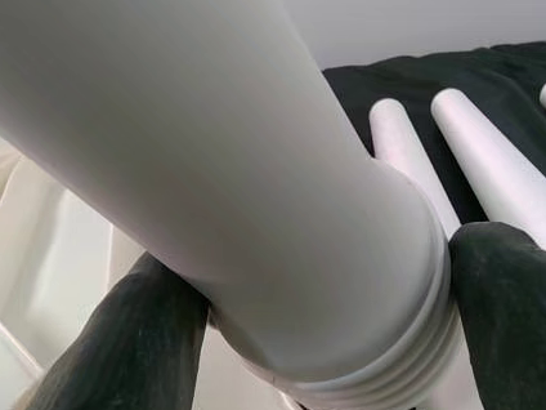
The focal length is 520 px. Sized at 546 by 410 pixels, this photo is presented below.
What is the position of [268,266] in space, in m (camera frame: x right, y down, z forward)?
(-0.001, 0.009, 0.072)

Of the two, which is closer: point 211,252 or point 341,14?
point 211,252

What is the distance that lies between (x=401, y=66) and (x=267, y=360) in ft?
1.542

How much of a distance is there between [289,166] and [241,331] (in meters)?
0.034

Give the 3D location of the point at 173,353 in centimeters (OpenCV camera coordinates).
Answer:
(-1.3, 2.0, 6.9)

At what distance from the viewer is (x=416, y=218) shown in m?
0.085

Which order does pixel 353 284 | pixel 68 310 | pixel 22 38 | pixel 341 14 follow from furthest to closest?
pixel 341 14 → pixel 68 310 → pixel 353 284 → pixel 22 38

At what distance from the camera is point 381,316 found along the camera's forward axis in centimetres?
8.1

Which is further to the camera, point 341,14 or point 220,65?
point 341,14

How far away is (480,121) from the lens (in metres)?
0.323

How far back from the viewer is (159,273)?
0.251 ft

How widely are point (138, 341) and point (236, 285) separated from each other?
1.7 cm

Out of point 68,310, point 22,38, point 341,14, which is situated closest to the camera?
point 22,38

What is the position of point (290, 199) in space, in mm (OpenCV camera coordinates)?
(2, -1, 67)

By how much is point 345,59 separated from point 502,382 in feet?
1.626

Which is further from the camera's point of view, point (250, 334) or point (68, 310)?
point (68, 310)

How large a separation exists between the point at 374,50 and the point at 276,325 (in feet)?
1.599

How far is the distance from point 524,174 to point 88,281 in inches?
8.75

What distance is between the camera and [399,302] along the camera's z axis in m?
0.082

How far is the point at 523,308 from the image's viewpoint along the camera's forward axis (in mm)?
67

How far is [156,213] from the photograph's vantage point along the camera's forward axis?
0.215ft

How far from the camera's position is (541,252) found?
0.245ft

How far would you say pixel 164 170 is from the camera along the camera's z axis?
61 mm
